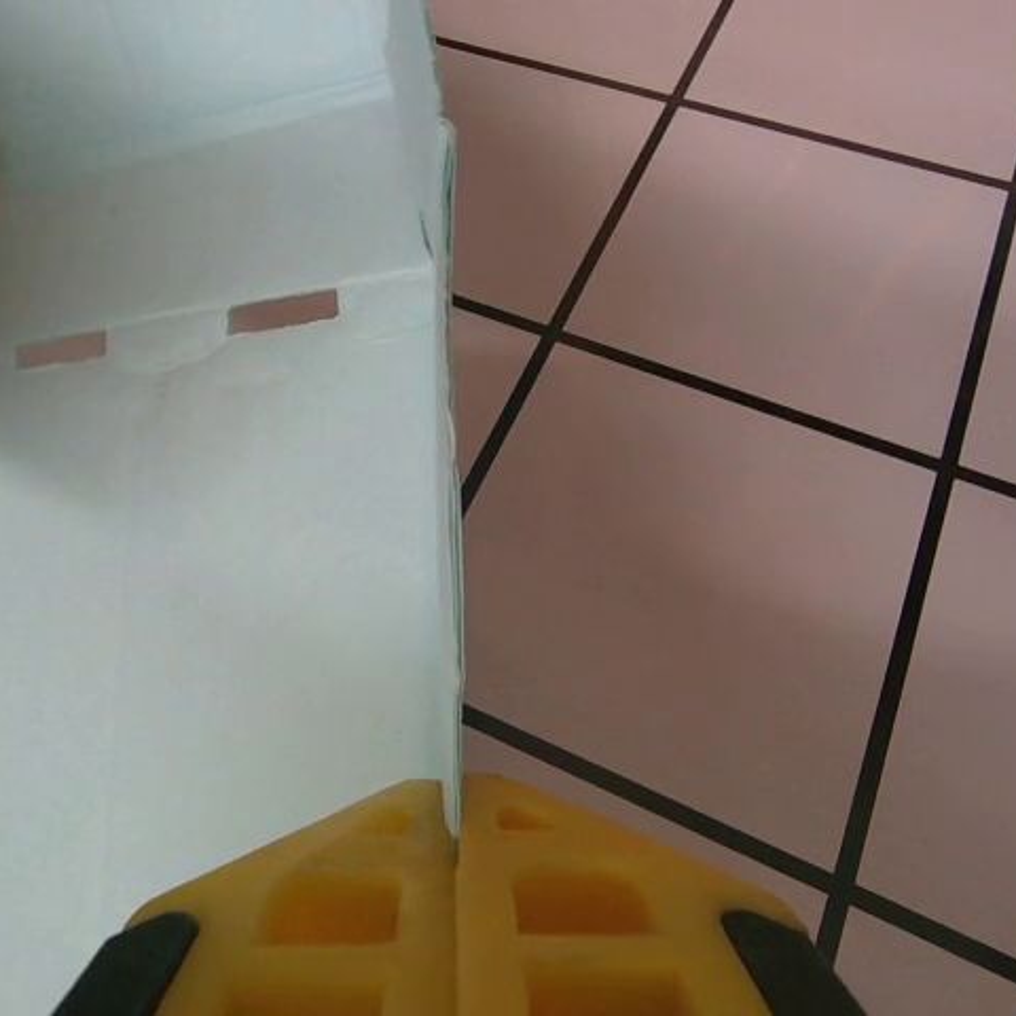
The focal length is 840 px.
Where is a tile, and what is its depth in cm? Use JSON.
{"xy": [801, 274], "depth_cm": 22.3}
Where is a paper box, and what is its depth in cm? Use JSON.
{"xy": [109, 593], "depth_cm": 14.8}
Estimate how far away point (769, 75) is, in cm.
26.1
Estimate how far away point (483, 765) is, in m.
0.170
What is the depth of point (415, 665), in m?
0.124
